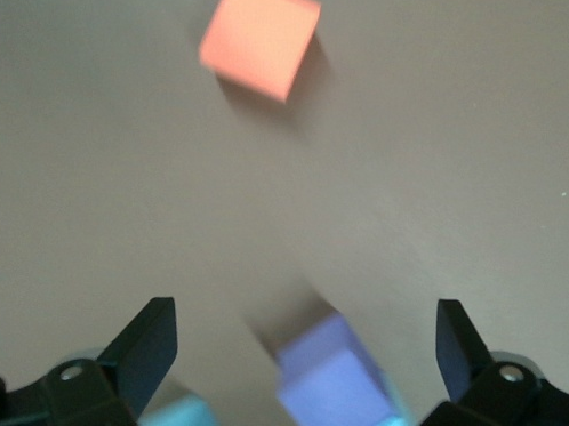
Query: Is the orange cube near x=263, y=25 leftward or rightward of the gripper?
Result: left
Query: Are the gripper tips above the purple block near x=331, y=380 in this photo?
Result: yes
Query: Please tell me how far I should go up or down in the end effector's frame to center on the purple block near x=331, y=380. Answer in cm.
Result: 10.5 centimetres down
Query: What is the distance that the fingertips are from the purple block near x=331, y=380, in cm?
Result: 16.8 centimetres
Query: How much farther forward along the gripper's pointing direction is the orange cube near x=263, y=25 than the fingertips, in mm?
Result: 127 millimetres
